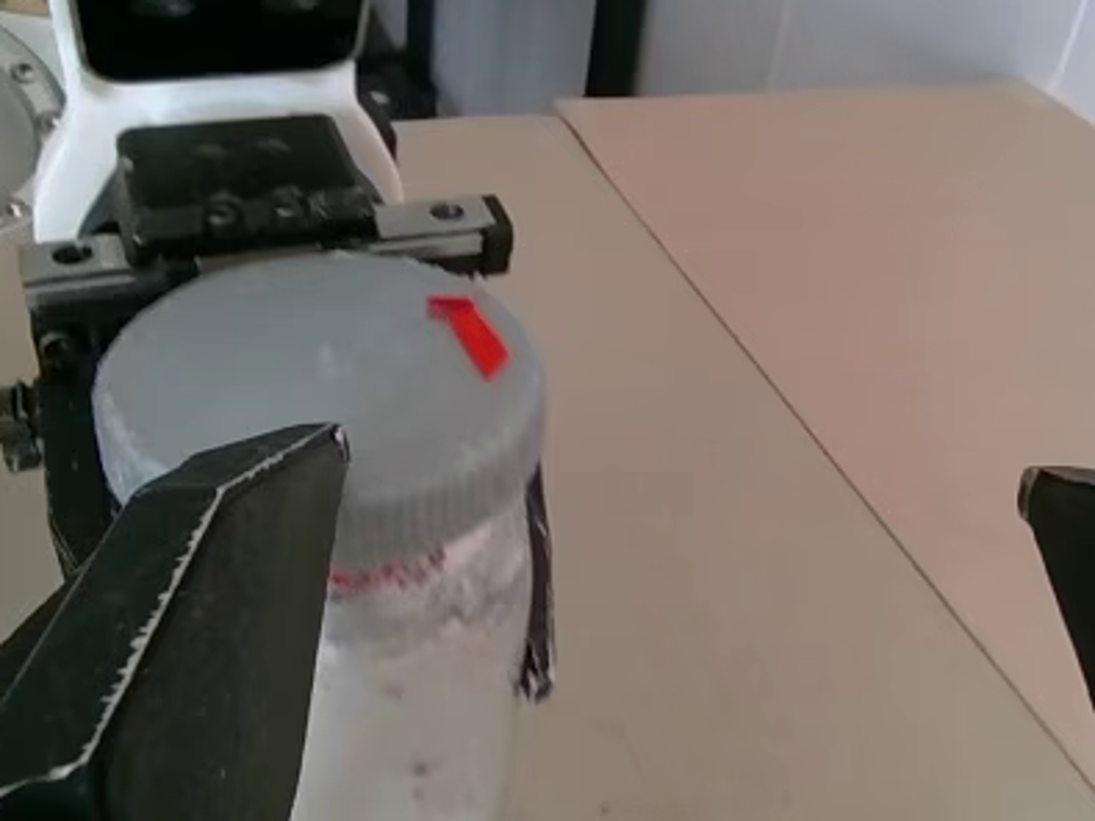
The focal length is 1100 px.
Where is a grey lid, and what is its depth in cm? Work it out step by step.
Pixel: (325, 339)
Endpoints: (95, 410), (541, 410)
Apparent size = 541 - 95 = 446 px
True size ~ 4.9 cm
Depth = focal length * true size / apparent size = 1100 * 4.9 / 446 = 12.1 cm
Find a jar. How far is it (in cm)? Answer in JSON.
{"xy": [397, 353], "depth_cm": 13.0}
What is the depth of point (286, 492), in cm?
8.7
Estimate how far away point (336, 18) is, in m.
0.166
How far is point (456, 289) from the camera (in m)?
0.141
